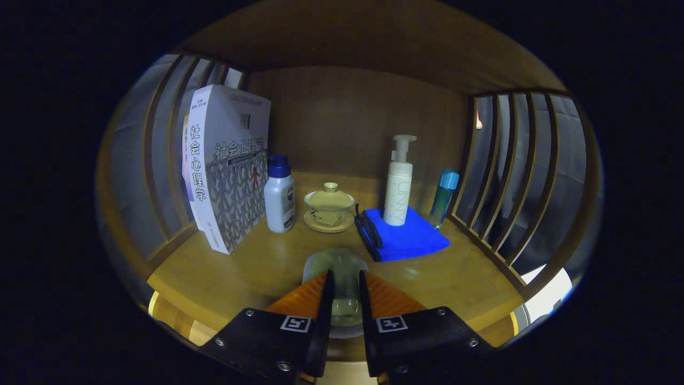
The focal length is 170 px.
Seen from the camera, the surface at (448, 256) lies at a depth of 23.7 centimetres.
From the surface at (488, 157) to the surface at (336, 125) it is 30.9 centimetres.
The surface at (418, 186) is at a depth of 37.0 centimetres.
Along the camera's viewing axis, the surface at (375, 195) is 37.4 centimetres out.
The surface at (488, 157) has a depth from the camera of 24.5 centimetres.
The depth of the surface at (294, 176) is 35.3 centimetres.
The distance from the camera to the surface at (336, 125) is 31.3 centimetres.
